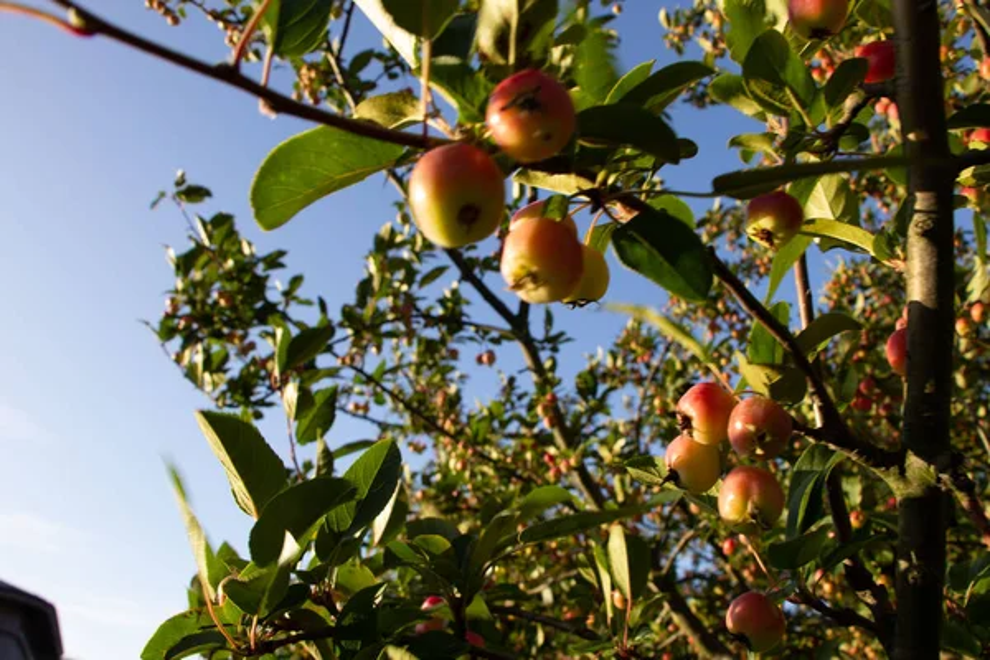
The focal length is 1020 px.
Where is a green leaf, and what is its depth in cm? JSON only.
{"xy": [314, 170], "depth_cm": 36.0}
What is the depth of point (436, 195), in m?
0.318
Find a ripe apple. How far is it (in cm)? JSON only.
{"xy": [456, 195], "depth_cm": 31.6}
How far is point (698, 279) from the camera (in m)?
0.382
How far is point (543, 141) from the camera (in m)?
0.315
